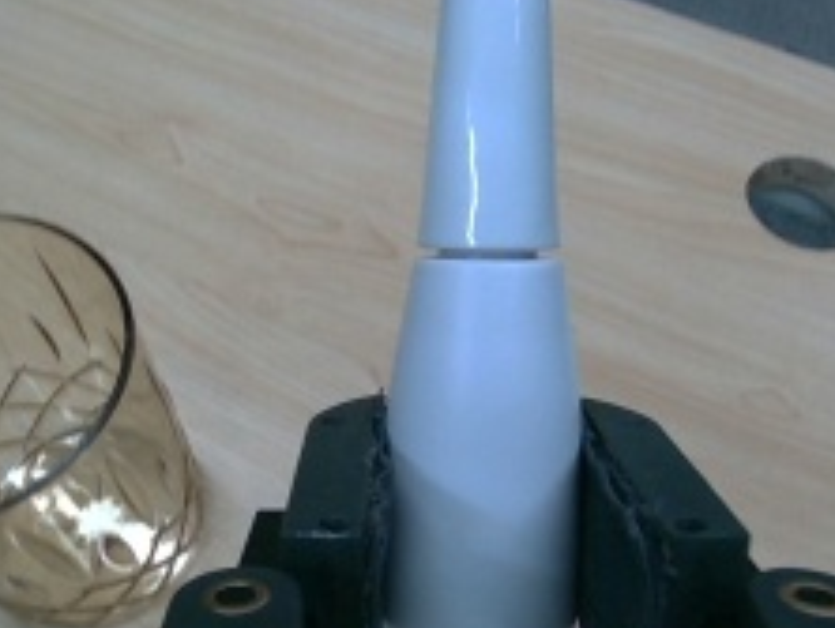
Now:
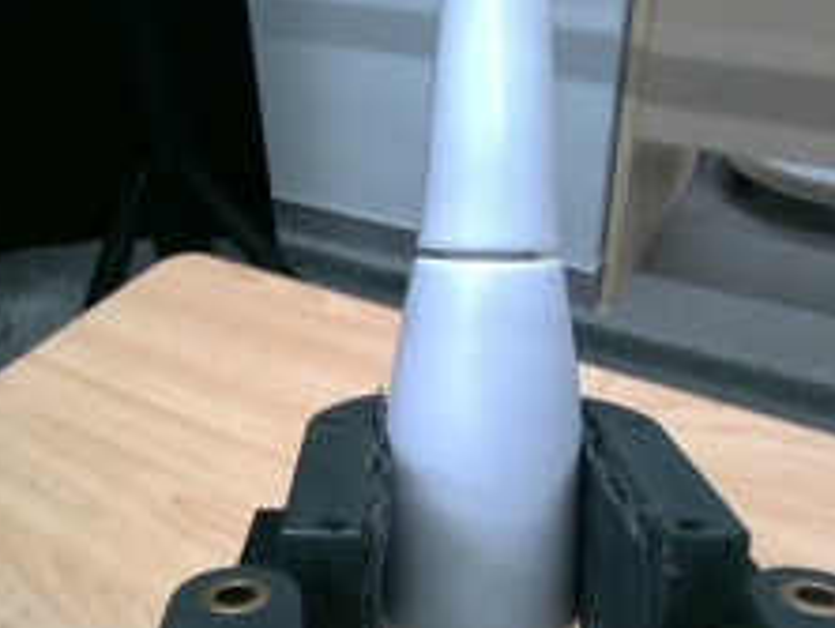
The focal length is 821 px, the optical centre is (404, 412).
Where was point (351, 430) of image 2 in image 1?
on the gripper
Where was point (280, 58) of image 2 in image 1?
out of view
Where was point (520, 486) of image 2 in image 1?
moved
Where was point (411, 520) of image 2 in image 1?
moved
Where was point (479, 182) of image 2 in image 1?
moved
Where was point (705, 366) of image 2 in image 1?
hidden
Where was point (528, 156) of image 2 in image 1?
moved
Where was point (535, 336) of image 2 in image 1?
moved
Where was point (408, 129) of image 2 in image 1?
out of view
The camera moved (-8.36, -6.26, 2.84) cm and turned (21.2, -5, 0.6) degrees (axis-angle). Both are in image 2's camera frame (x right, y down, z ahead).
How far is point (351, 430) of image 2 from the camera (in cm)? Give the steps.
Match in image 1: it moves with the camera, so can't triangulate
Depth by eye ≈ 9.4 cm
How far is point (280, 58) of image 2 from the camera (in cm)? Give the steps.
Match in image 1: out of view, so can't triangulate
Depth by eye ≈ 152.6 cm
